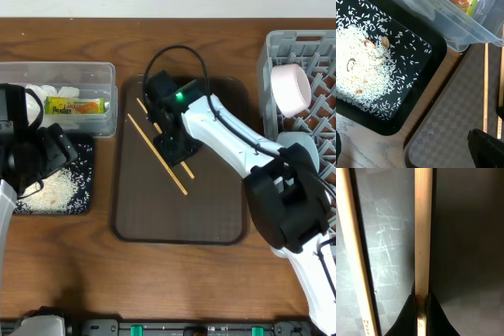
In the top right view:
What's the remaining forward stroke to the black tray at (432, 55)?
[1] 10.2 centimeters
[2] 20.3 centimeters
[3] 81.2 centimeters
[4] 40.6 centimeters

[2]

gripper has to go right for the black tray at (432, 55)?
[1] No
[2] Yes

[2]

